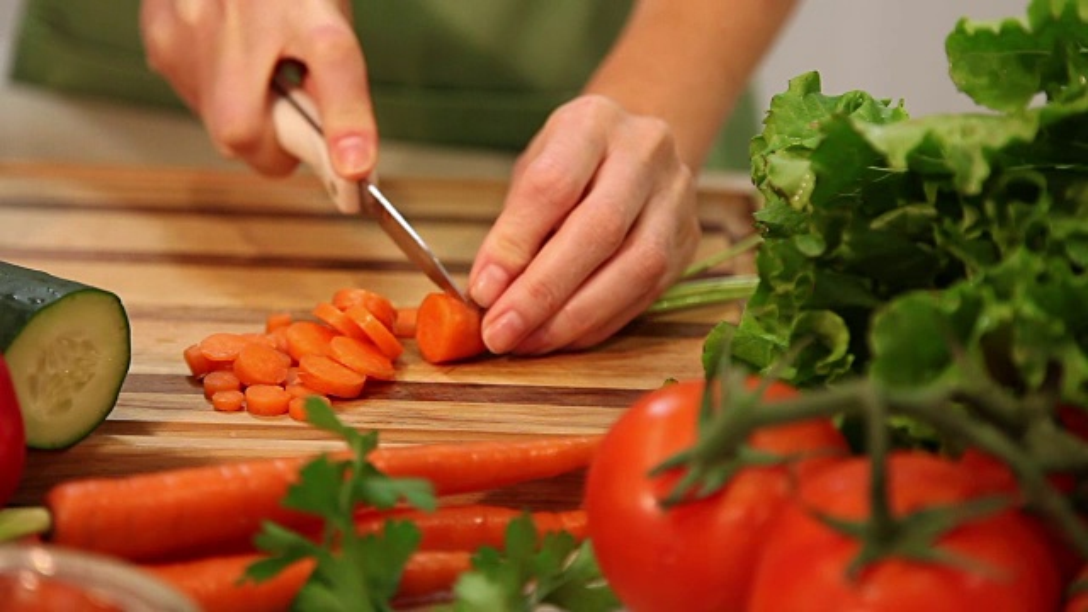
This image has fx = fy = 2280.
| approx. length of the orange carrot at pixel (260, 492) (inches) | 6.7 |
| the sliced carrot pile at pixel (328, 349) actual length (inches) | 4.4 |
| depth to the knife at pixel (347, 191) (inches) | 36.1 |
| real distance the knife at pixel (347, 191) to the sliced carrot pile at pixel (328, 349) (inches) | 3.0 |
| the sliced carrot pile at pixel (328, 349) depth estimate (inches) | 34.4 |
